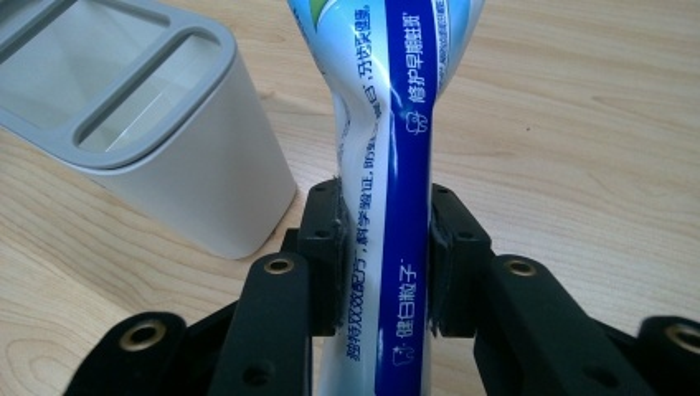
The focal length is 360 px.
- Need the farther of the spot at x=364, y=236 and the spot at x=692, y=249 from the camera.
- The spot at x=692, y=249.
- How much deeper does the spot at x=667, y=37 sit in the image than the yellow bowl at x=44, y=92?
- No yellow bowl visible.
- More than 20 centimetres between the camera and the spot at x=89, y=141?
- Nope.
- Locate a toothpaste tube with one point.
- x=397, y=165
